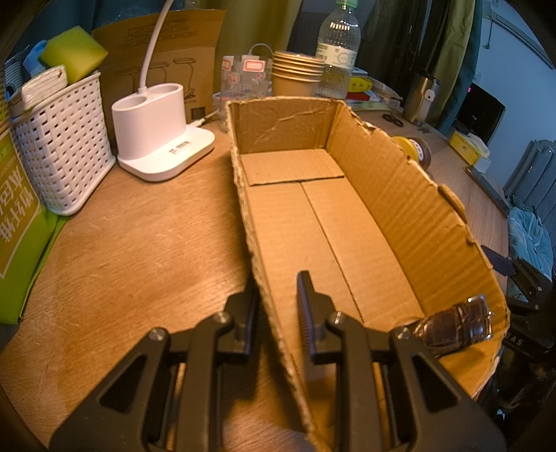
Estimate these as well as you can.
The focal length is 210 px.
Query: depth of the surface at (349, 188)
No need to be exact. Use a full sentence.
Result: The surface at (349, 188) has a depth from the camera of 20 cm.
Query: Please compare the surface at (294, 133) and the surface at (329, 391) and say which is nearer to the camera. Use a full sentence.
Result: In the comparison between the surface at (294, 133) and the surface at (329, 391), the closer to the camera is the surface at (329, 391).
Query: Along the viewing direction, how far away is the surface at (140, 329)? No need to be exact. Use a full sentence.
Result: The range from the camera to the surface at (140, 329) is 10 cm.
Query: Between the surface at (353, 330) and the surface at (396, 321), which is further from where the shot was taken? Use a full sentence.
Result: Of the surface at (396, 321) and the surface at (353, 330), the one sitting further away is the surface at (396, 321).
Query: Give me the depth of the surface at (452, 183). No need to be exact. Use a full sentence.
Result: The distance from the camera to the surface at (452, 183) is 28 cm.
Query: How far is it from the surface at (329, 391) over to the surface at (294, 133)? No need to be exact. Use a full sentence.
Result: Taking depth into account, the surface at (329, 391) and the surface at (294, 133) are 23 cm apart.
